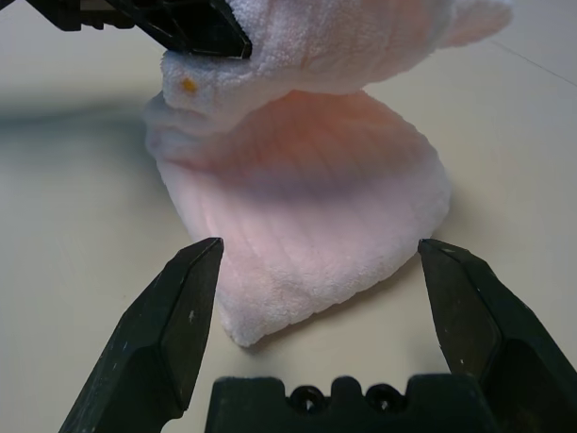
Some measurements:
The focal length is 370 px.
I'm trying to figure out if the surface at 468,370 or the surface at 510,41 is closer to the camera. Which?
the surface at 468,370
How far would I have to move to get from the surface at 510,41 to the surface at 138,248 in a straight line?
approximately 493mm
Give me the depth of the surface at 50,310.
approximately 160mm
